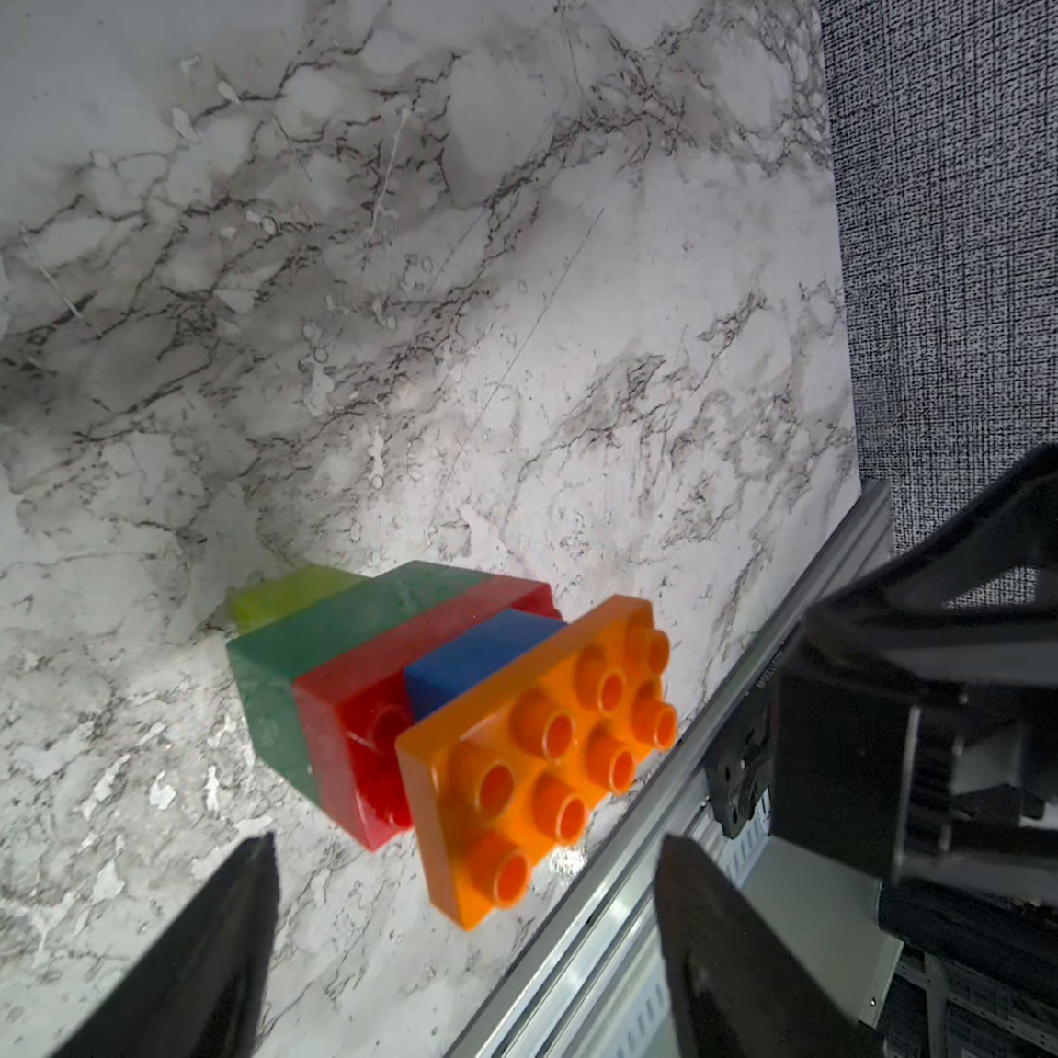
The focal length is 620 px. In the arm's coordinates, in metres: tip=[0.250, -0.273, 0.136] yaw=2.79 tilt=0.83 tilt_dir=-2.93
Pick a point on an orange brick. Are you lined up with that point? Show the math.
Orange brick: pixel (541, 766)
Going straight down, the gripper lands at: (425, 843)
Offset right in the picture ≈ 0.022 m
Offset up in the picture ≈ 0.008 m
Picture right, in the arm's axes = (cos(yaw), sin(yaw)) = (cos(2.79), sin(2.79)) = (-0.939, 0.344)
Picture up, in the arm's axes = (-sin(yaw), cos(yaw)) = (-0.344, -0.939)
Move = offset right × picture right + offset up × picture up = 0.022 × (-0.939, 0.344) + 0.008 × (-0.344, -0.939) = (-0.023, 0.000) m
Target = tip + move = (0.250, -0.273) + (-0.023, 0.000) = (0.227, -0.273) m
Length of the move = √((-0.023)² + 0.000²) = 0.023 m
Lined up (within 0.02 m)? 0.023 ≥ 0.02, so no
